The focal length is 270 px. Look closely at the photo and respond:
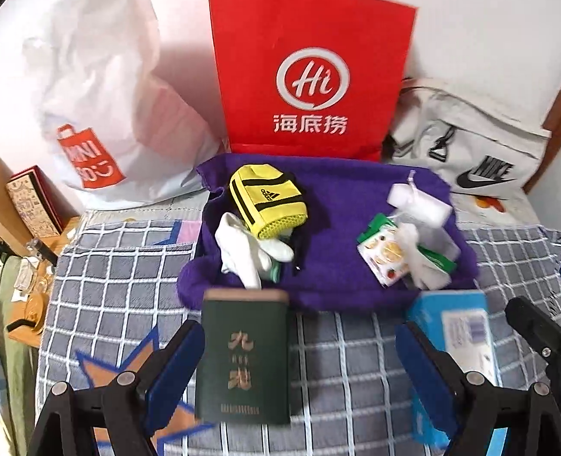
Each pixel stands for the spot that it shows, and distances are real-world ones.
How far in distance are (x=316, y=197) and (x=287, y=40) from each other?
0.703 ft

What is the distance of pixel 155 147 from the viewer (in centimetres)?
27.4

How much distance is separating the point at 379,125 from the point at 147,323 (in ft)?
1.271

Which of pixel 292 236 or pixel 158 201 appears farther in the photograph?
pixel 158 201

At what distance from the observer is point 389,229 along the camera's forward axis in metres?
0.314

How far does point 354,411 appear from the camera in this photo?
21.1 cm

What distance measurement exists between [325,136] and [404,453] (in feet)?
1.315

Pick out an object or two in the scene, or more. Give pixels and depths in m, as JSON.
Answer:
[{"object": "grey Nike bag", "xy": [476, 146], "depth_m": 0.313}, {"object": "dark green box", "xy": [242, 357], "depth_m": 0.194}, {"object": "grey checked cover", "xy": [347, 383], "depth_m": 0.230}, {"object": "white wrapped pack", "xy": [420, 202], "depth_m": 0.302}, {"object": "red paper bag", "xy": [309, 77], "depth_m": 0.275}, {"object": "blue box", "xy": [464, 331], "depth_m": 0.199}]

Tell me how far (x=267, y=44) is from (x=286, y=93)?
7.0 cm

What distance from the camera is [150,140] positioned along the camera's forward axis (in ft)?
0.863

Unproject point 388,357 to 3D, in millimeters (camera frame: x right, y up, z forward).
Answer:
(116, -138, 243)

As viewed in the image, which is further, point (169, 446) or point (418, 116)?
point (418, 116)

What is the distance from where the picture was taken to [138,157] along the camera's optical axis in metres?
0.267

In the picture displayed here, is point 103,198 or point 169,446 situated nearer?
point 169,446

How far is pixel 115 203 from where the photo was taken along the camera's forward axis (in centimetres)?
34.6

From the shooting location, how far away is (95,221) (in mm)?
348

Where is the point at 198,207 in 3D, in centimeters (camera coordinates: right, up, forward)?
(-11.7, 3.0, 36.4)

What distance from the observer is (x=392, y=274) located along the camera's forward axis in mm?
288
